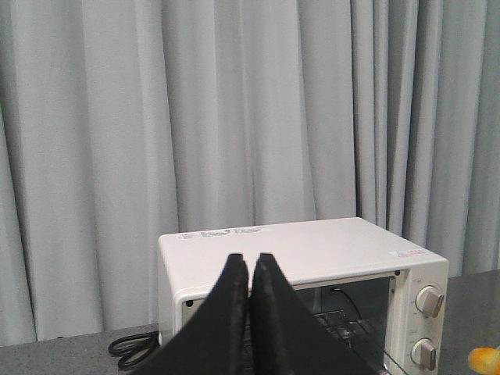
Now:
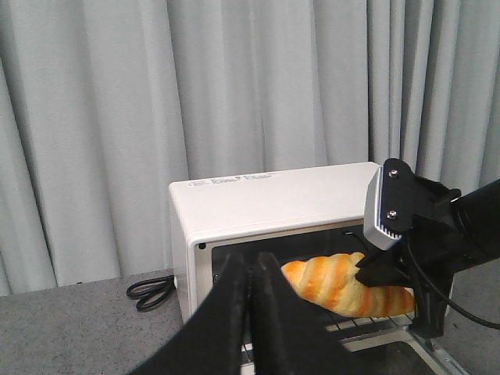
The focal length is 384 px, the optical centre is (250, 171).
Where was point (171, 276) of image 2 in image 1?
[155, 332]
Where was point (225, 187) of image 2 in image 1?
[214, 240]
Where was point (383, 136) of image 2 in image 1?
[370, 191]
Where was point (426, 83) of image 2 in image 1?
[410, 142]
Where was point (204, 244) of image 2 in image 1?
[191, 302]
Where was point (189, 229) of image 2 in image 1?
[177, 285]
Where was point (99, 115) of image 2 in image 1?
[93, 166]
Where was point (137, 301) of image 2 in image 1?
[119, 358]
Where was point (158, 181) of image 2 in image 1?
[147, 233]
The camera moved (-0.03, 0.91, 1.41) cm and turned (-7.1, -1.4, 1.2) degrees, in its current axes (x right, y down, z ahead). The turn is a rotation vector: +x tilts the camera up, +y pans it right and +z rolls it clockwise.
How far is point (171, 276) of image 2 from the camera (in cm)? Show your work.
Match in image 1: (155, 332)
Lens distortion: small
Without the rotation = (155, 332) rotated by (7.1, 1.4, -1.2) degrees = (171, 280)
Shift in y = 280 - 276 = 4 px, too small to triangulate
Depth by eye ≈ 67.0 cm
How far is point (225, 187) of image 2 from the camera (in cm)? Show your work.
Match in image 1: (214, 240)
Lens distortion: small
Without the rotation = (214, 240) rotated by (7.1, 1.4, -1.2) degrees = (225, 192)
Shift in y = 192 - 187 = 5 px, too small to triangulate
Depth by eye ≈ 54.8 cm
